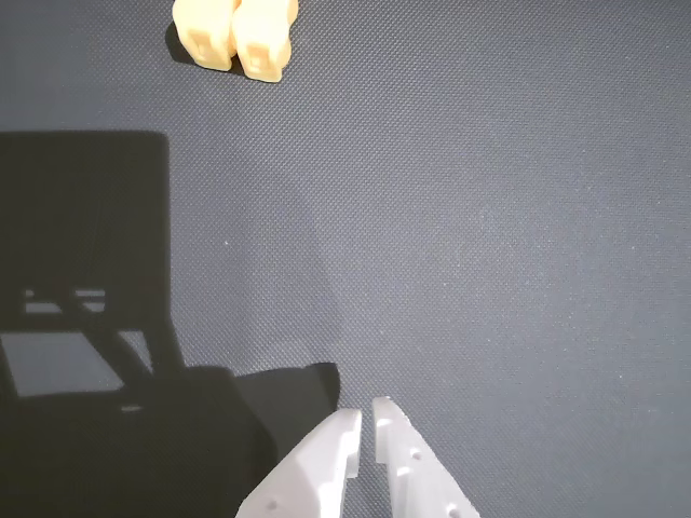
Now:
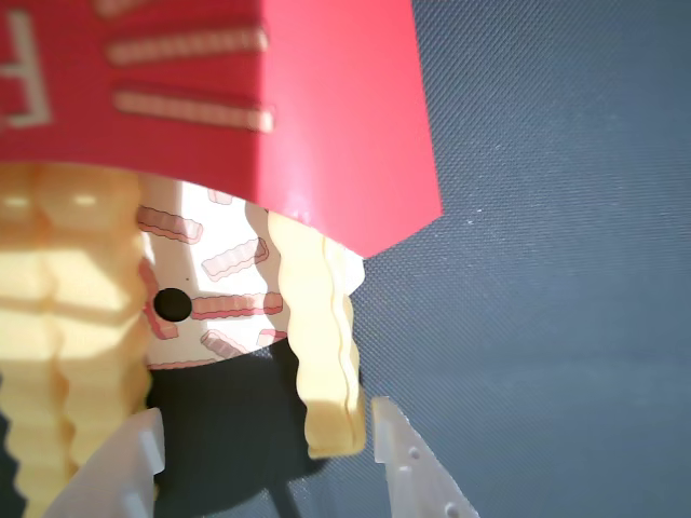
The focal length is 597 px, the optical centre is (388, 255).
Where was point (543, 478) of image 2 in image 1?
[653, 129]
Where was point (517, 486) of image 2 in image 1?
[630, 130]
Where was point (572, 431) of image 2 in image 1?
[668, 82]
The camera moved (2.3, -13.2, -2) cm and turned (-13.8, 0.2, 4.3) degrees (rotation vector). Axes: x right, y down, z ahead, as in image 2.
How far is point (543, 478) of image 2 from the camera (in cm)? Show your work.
Same point in image 1: (653, 129)
Lens distortion: too large to triangulate
Estimated depth: about 14.7 cm
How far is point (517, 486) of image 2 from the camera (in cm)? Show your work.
Same point in image 1: (630, 130)
Lens distortion: too large to triangulate
Estimated depth: about 14.7 cm
